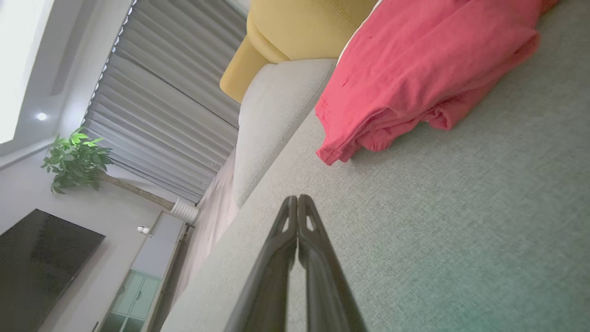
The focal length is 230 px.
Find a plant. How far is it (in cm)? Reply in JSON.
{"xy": [76, 159], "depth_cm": 283.2}
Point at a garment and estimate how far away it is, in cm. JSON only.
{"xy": [424, 69], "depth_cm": 13.9}
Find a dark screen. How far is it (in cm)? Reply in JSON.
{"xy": [42, 263], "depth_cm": 195.9}
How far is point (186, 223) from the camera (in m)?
3.272
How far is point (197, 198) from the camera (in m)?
4.233
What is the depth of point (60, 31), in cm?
238.1
